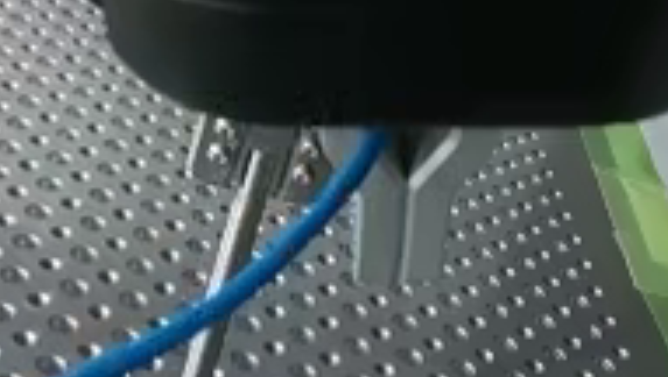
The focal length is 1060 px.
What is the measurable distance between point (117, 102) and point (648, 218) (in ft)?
0.866

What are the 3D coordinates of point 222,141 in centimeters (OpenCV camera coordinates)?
(-2.5, -1.0, 23.5)

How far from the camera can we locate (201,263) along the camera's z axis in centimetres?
39.0

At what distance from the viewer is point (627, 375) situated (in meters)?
0.408

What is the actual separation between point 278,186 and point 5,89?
0.848ft

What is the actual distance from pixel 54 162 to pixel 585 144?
0.297 m

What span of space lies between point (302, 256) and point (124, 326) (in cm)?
8.8

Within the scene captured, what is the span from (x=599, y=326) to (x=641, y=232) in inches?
3.80

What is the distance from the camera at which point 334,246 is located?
1.392ft

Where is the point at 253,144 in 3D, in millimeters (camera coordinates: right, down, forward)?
(-18, -10, 233)

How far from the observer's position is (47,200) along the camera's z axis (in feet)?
1.299

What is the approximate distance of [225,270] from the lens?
0.253 meters

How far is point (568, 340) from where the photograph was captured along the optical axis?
0.418 m

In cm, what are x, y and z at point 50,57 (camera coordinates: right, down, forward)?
(-13.2, -6.1, 49.4)

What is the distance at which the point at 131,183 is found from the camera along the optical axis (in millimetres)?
423

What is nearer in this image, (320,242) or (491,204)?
(320,242)

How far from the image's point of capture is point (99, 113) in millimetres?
462

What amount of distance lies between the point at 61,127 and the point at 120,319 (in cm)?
12.3

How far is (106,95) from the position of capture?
477 millimetres
